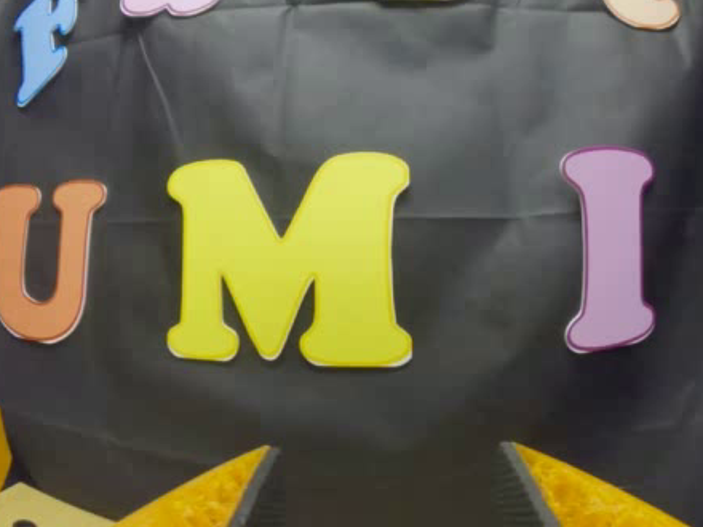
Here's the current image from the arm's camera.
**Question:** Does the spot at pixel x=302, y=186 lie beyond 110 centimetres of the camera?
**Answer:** no

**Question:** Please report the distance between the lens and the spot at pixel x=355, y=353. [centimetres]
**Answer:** That's 70.6 centimetres.

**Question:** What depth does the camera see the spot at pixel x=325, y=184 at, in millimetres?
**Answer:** That's 740 millimetres.

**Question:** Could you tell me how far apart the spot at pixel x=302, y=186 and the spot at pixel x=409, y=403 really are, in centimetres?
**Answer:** Approximately 38.0 centimetres.

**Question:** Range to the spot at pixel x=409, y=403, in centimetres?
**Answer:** Around 69.0 centimetres.

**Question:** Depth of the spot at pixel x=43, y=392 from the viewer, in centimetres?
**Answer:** The depth is 83.0 centimetres.

